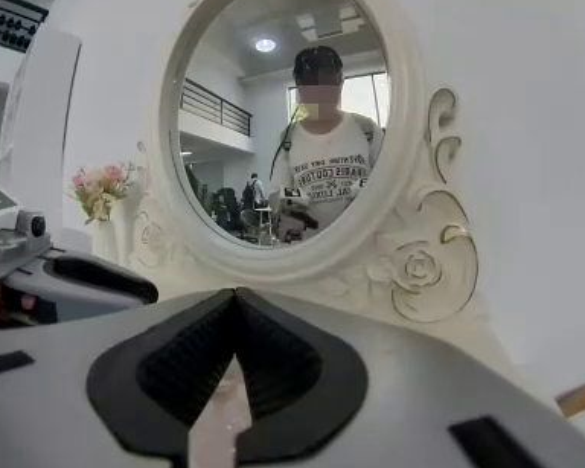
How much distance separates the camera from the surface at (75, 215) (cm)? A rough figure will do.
69 cm.
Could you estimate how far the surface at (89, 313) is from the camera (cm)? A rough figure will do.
11 cm.
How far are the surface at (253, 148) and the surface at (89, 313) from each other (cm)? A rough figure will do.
37 cm.
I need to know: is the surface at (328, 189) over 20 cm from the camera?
Yes.
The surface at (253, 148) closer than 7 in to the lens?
No.
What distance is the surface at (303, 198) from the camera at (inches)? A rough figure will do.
15 in.
